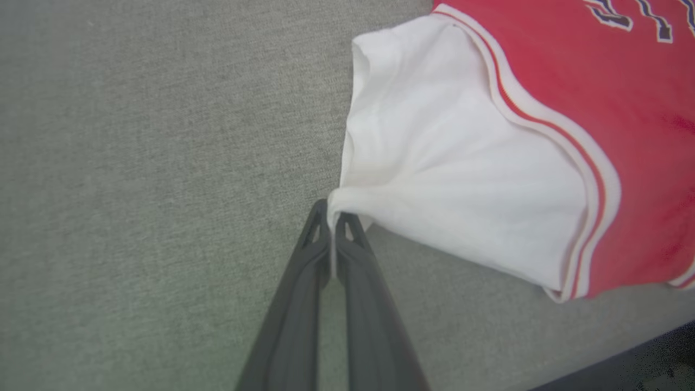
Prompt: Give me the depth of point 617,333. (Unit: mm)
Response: ~109 mm.

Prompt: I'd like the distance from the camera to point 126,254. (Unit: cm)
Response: ~11.7 cm.

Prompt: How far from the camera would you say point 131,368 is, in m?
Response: ~0.106 m.

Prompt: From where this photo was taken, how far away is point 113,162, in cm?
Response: ~12.9 cm.

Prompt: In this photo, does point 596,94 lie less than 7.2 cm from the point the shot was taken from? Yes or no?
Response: No.

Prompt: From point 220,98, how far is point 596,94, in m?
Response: ~0.191 m.

